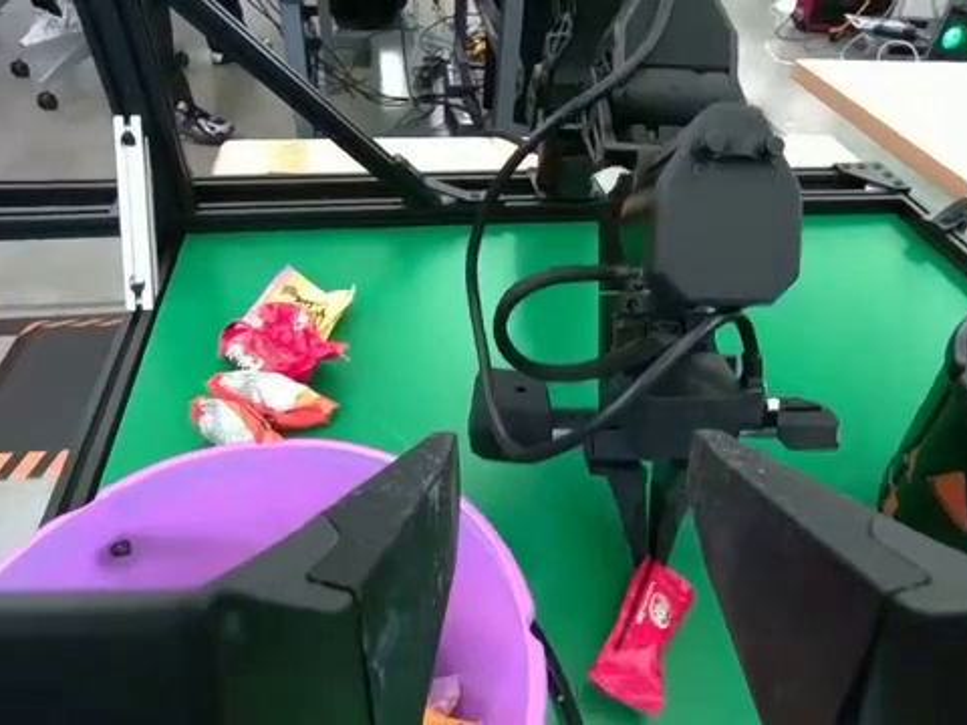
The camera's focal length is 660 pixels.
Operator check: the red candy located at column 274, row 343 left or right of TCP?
left
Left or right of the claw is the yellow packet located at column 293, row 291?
left
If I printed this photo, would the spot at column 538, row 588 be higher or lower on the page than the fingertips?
lower
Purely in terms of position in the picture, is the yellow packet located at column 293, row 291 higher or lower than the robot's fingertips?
higher
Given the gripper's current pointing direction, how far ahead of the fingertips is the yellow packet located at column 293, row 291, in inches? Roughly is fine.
about 15 inches
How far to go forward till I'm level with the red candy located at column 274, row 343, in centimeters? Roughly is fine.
about 33 centimeters
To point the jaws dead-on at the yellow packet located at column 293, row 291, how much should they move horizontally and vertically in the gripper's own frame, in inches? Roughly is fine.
7 inches to the left; 3 inches down
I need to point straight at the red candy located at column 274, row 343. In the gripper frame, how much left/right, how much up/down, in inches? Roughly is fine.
7 inches to the left; 4 inches down
